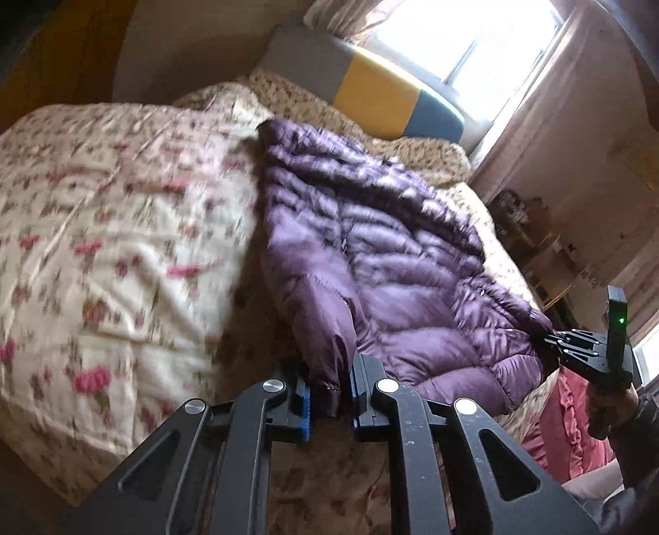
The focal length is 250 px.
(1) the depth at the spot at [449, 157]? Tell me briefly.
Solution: The spot at [449, 157] sits 114.7 cm from the camera.
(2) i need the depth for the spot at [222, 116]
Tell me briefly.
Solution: The scene depth at the spot at [222, 116] is 38.6 cm.
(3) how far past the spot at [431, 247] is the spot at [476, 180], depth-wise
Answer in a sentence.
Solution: The depth gap between the spot at [431, 247] and the farther spot at [476, 180] is 104.0 cm.
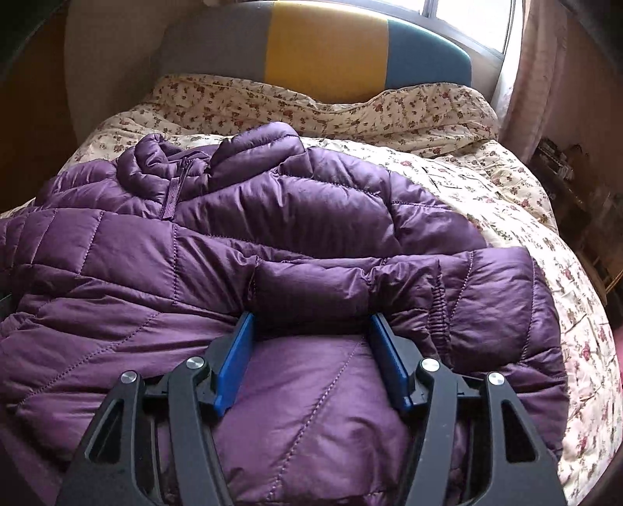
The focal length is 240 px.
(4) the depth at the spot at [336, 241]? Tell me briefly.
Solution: The spot at [336, 241] sits 13.1 cm from the camera.
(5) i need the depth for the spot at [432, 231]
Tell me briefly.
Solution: The scene depth at the spot at [432, 231] is 13.7 cm.
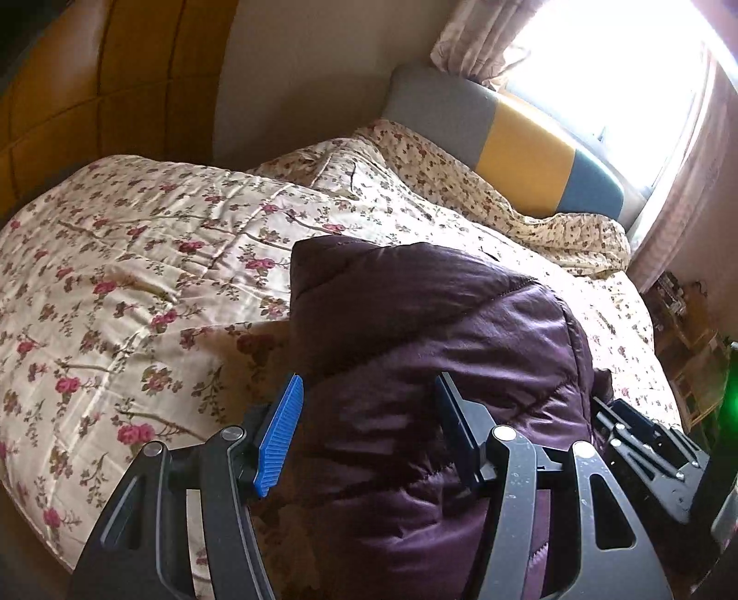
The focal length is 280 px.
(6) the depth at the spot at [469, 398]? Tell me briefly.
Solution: The spot at [469, 398] sits 11.9 cm from the camera.
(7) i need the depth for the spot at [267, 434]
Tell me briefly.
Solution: The scene depth at the spot at [267, 434] is 7.7 cm.
